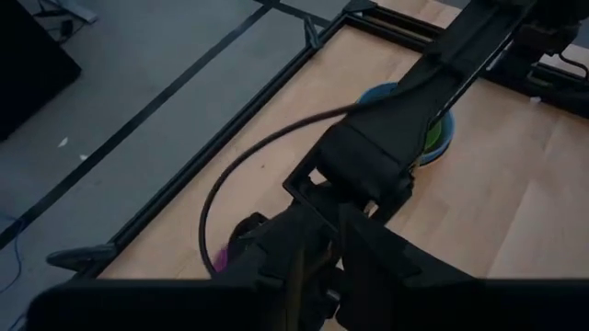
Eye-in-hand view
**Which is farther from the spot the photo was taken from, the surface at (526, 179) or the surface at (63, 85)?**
surface at (63, 85)

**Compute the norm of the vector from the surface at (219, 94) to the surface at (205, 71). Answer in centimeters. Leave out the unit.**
20.4

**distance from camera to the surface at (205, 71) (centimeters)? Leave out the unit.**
164.8

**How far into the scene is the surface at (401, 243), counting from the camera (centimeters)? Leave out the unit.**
7.5

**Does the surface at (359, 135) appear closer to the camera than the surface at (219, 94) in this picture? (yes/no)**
Yes.

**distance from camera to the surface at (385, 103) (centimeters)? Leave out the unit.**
23.8

